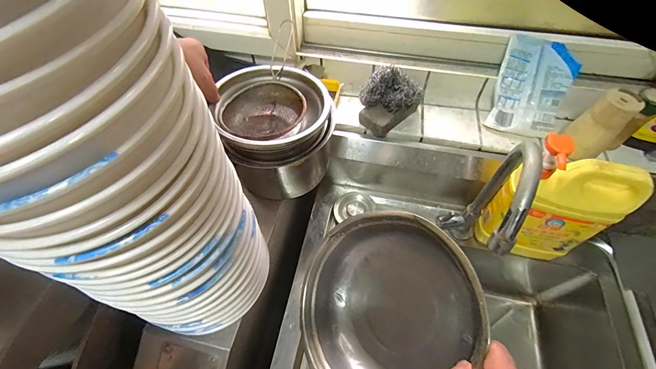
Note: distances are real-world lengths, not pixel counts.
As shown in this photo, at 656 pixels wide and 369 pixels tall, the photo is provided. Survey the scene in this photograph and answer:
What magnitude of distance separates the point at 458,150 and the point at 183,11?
1.817ft

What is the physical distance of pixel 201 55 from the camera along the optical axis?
36.2 centimetres

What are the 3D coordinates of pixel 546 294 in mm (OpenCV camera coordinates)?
(467, 235, 653)

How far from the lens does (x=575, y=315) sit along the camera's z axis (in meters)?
0.650

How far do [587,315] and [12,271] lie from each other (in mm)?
912

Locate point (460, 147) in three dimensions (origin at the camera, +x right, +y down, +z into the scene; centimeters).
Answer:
(22.9, -6.5, 53.1)

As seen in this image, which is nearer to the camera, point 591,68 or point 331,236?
point 331,236

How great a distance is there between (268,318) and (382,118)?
1.292 ft

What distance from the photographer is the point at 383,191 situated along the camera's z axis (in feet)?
2.073

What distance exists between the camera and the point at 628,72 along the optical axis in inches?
20.37

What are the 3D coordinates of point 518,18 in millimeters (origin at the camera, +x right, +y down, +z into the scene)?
(315, -276, 508)

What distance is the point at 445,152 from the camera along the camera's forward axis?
0.527 metres

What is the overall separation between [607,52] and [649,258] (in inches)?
17.00

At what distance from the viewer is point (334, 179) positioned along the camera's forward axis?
0.639 meters

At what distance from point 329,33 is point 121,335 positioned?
0.587 meters

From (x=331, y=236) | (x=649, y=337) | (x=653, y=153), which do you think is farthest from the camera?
(x=653, y=153)

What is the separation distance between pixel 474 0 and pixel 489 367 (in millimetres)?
531

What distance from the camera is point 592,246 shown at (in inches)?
22.24

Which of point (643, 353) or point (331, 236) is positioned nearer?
point (331, 236)

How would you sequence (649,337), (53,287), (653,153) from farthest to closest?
1. (653,153)
2. (649,337)
3. (53,287)

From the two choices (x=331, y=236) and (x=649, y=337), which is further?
(x=649, y=337)

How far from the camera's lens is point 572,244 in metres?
0.488

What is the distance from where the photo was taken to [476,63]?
55.1 centimetres
